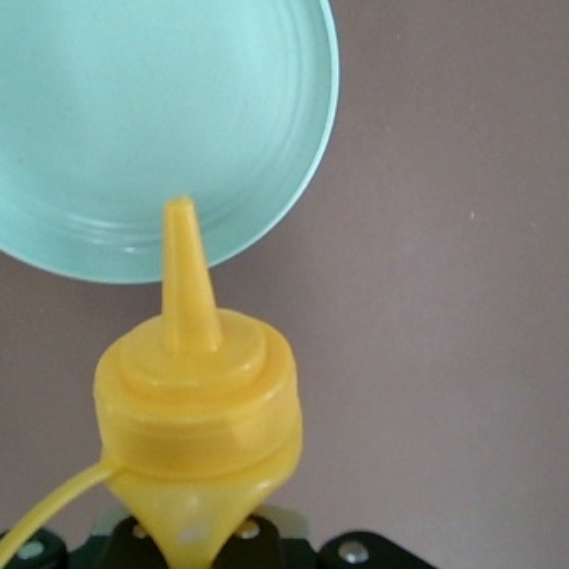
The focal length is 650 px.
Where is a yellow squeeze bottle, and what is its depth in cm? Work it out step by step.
Pixel: (196, 394)
Opposite edges: (174, 201), (214, 557)
Span in pixels = sqrt((214 - 174)**2 + (557 - 201)**2) = 358 px
Actual span ~ 5.9 cm
Depth = focal length * actual span / span in pixels = 650 * 5.9 / 358 = 10.7 cm
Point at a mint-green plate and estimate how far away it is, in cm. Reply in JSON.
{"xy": [103, 39], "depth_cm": 29.2}
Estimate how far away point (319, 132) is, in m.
0.30
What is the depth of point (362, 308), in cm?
38.1
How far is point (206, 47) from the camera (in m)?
0.30
